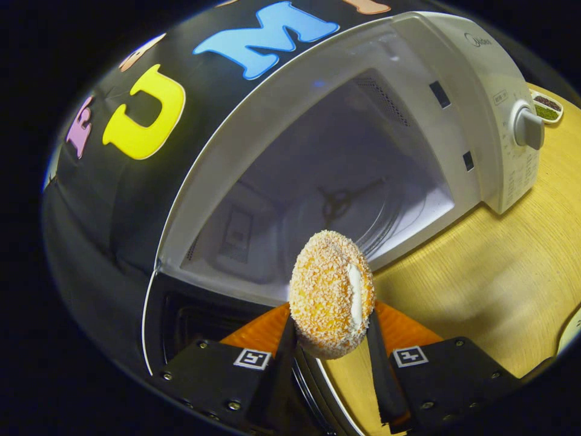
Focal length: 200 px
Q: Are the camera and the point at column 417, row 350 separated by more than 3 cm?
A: yes
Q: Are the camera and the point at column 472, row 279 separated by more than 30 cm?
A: no
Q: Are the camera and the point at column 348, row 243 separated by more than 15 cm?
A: no
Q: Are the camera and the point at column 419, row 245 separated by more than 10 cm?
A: yes
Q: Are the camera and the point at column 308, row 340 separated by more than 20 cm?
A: no
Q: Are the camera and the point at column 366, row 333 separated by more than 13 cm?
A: no
